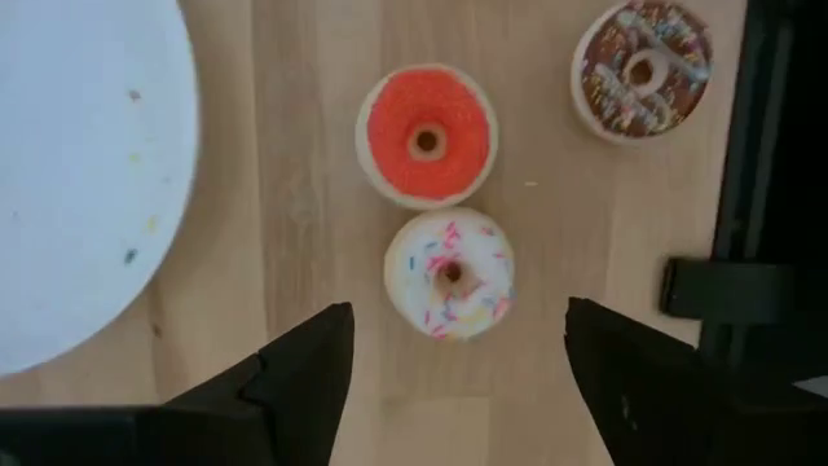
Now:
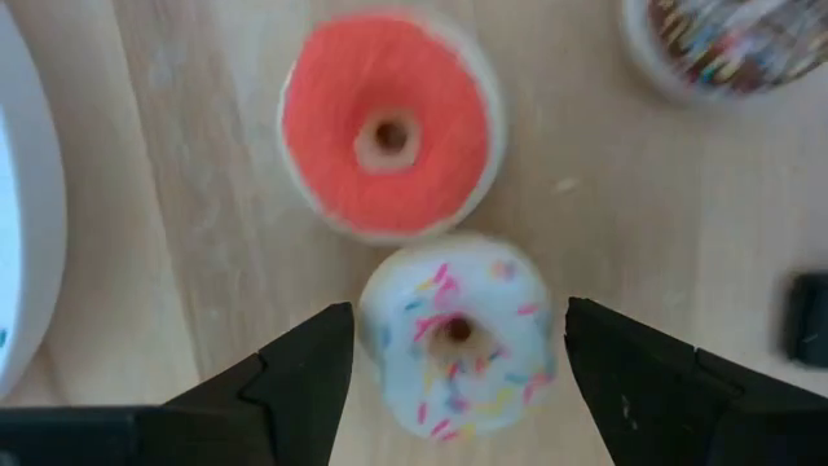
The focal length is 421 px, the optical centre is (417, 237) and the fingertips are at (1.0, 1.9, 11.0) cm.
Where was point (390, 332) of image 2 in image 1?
[414, 260]
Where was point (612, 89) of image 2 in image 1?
[563, 128]
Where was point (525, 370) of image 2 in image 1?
[495, 295]
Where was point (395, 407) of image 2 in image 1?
[411, 311]
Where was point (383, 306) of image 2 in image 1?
[410, 244]
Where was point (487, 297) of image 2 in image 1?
[476, 244]
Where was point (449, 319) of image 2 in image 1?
[450, 260]
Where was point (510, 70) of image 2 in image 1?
[502, 110]
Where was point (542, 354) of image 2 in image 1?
[506, 285]
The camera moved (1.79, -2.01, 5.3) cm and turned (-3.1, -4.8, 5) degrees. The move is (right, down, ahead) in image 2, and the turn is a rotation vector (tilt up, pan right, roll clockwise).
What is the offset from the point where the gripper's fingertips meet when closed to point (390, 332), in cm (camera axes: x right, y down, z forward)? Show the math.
Same point in image 1: (414, 260)
Lens distortion: small
Without the rotation = (414, 260) rotated by (3.1, 4.8, -5) degrees = (450, 236)
Parallax in y = 236 - 332 = -96 px
Pixels from centre = 236 - 237 = -1 px
Depth = (focal length * move down - pixels from centre * move ahead) / parallax = (421 * (-2.01) - (-1) * 5.3) / (-96) = (-846.21 - (-5.3)) / (-96) = -840.91 / (-96) = 8.8 cm
Right of the camera = (x - centre x) * depth / focal length = (390 - 417) * 8.8 / 421 = -0.6 cm
Down from the camera = (y - centre y) * depth / focal length = (332 - 237) * 8.8 / 421 = 2.0 cm
Offset = (right, down, depth) - fingertips = (-0.6, 2.0, 8.8) - (1.0, 1.9, 11.0) = (-1.6, 0.1, -2.2) cm
Between the fingers? yes
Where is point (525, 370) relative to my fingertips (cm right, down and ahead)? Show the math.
Same point in image 1: (495, 295)
Lens distortion: small
Without the rotation = (495, 295) rotated by (3.1, 4.8, -5) degrees = (535, 264)
Parallax in y = 264 - 370 = -106 px
Pixels from centre = 264 - 237 = 27 px
Depth = (focal length * move down - pixels from centre * move ahead) / parallax = (421 * (-2.01) - 27 * 5.3) / (-106) = (-846.21 - 143.1) / (-106) = -989.31 / (-106) = 9.3 cm
Right of the camera = (x - centre x) * depth / focal length = (525 - 417) * 9.3 / 421 = 2.4 cm
Down from the camera = (y - centre y) * depth / focal length = (370 - 237) * 9.3 / 421 = 2.9 cm
Offset = (right, down, depth) - fingertips = (2.4, 2.9, 9.3) - (1.0, 1.9, 11.0) = (1.4, 1.0, -1.7) cm
Between the fingers? yes
